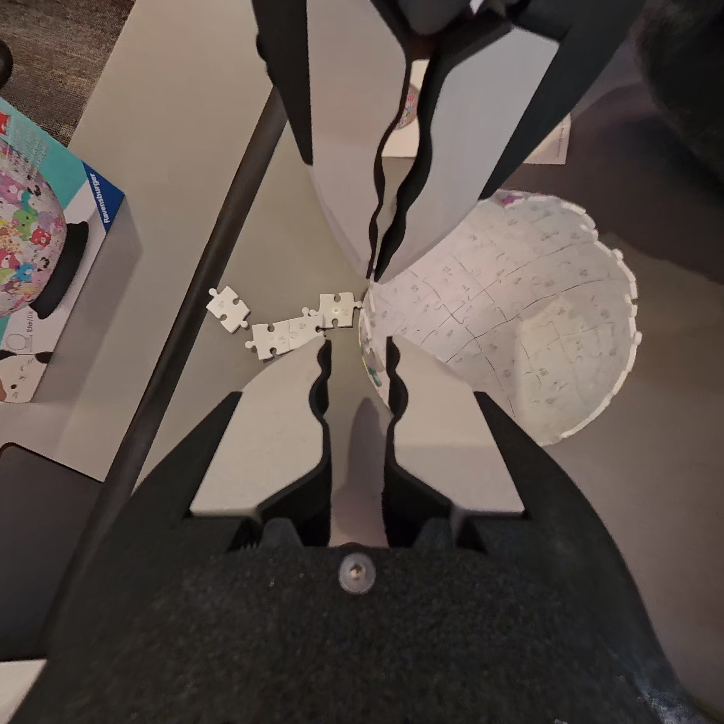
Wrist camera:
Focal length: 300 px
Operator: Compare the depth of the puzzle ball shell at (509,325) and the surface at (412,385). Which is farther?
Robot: puzzle ball shell at (509,325)
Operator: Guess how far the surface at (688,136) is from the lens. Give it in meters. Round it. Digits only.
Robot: 0.20
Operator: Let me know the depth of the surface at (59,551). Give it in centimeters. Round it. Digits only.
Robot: 24
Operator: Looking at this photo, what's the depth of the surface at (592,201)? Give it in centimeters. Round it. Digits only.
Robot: 24
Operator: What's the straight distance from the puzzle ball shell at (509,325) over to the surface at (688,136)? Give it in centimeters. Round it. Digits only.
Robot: 17
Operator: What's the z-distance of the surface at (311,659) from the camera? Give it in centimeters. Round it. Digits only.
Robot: 4
